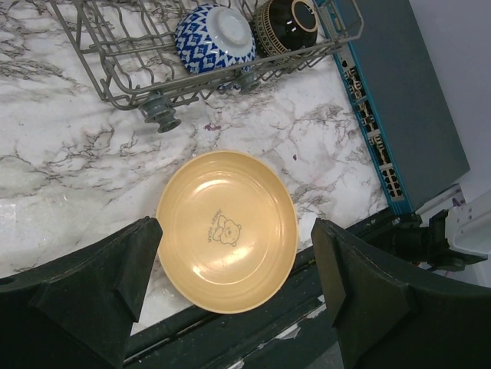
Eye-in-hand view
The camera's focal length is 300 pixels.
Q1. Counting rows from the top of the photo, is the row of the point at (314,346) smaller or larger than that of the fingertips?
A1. larger

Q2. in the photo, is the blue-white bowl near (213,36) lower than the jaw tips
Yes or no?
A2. no

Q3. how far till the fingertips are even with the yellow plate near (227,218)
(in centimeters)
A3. approximately 14.3cm

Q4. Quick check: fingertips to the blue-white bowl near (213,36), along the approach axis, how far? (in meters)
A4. approximately 0.301m

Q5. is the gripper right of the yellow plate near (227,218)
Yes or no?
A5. yes

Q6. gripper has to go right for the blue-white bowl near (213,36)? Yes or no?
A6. no

